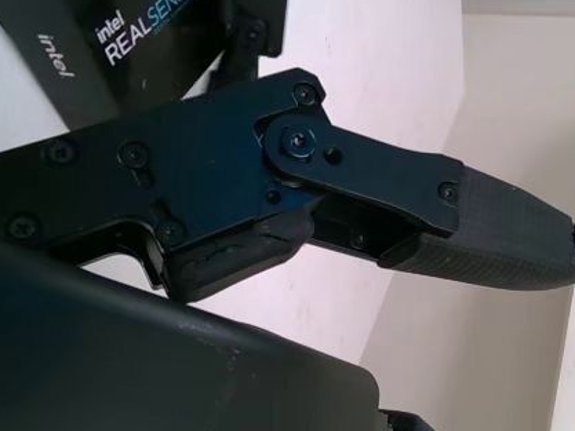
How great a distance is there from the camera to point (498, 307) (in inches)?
34.91

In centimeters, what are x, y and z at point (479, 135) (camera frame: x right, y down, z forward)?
(42.8, -17.9, 118.5)

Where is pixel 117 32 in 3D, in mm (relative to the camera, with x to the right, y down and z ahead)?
(-69, -75, 231)

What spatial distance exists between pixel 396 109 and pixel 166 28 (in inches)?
16.98

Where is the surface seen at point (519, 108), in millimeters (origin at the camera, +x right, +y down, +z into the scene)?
(531, -247, 1210)

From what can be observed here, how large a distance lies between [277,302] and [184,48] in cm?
25.5

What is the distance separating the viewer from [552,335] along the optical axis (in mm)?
838

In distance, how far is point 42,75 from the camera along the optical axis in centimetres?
24.5

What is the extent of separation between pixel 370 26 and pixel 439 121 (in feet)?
1.035

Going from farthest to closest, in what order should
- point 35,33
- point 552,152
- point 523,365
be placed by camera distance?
point 552,152, point 523,365, point 35,33

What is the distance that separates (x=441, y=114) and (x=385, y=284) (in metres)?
0.287

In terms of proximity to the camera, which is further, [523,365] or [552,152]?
[552,152]

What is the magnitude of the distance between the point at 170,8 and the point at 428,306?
30.40 inches

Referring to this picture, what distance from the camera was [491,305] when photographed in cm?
89.4

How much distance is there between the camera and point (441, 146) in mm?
852

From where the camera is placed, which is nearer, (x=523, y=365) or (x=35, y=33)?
(x=35, y=33)

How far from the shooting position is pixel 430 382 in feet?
2.771

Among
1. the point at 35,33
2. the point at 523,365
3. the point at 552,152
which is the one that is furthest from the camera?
the point at 552,152

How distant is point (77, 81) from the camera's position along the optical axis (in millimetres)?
239

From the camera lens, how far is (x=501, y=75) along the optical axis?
1.286 m

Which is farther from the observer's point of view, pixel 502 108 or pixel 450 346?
pixel 502 108

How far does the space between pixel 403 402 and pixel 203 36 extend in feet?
2.363

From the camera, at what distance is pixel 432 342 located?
34.72 inches
